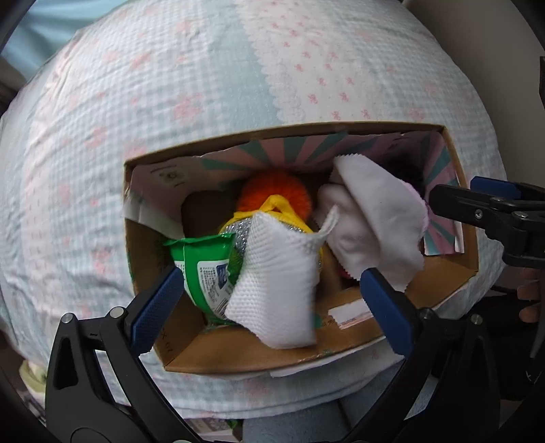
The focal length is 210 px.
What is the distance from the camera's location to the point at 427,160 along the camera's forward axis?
0.620ft

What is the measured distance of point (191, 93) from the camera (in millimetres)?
240

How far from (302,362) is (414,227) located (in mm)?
132

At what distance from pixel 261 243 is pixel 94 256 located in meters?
0.248

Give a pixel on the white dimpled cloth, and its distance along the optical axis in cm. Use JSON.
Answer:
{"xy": [276, 276], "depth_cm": 13.5}

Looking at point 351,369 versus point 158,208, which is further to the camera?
point 351,369

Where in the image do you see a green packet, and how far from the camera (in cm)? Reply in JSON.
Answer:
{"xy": [201, 266], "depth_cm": 15.0}

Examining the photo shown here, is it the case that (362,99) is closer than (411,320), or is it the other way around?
(411,320)

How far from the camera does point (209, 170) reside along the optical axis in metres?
0.173

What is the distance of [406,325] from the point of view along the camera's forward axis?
2.38 inches

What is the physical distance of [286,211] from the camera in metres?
0.177

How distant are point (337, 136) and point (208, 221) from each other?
5.94 inches

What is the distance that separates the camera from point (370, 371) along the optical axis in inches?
7.91

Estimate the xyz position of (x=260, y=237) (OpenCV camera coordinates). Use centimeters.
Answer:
(-0.9, 1.9, 14.9)

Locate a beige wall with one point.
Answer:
[493, 51]

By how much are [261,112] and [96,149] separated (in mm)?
251

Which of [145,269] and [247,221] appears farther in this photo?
[247,221]

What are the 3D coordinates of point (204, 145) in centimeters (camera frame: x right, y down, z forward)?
(-4.9, -4.7, 14.2)

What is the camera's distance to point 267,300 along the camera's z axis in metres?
0.136

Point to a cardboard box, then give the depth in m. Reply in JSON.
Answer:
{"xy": [238, 357], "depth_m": 0.128}

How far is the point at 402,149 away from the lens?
0.192 metres
